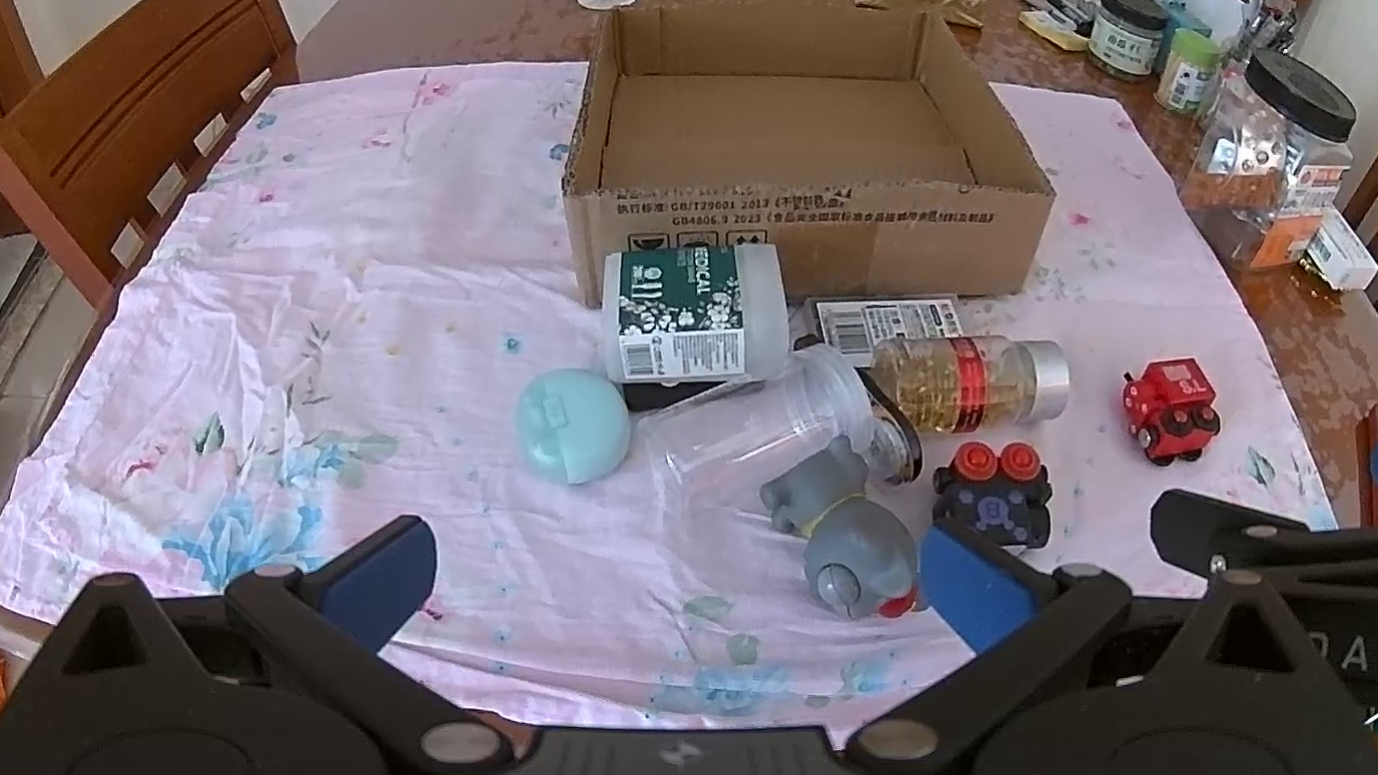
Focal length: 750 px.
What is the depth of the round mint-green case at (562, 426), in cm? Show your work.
True size ≈ 5.2 cm
Opposite edges: (515, 426), (631, 426)
Size in pixels = 631 - 515 = 116 px
Distance from the camera = focal length · true size / size in pixels = 750 · 5.2 / 116 = 33.6 cm
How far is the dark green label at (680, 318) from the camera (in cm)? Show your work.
True size ≈ 6.1 cm
Opposite edges: (678, 250), (682, 377)
Size in pixels = √((682 - 678)² + (377 - 250)²) = 127 px
Distance from the camera = focal length · true size / size in pixels = 750 · 6.1 / 127 = 36.0 cm
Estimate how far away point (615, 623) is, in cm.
28.6
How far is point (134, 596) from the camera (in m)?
0.073
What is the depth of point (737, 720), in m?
0.256
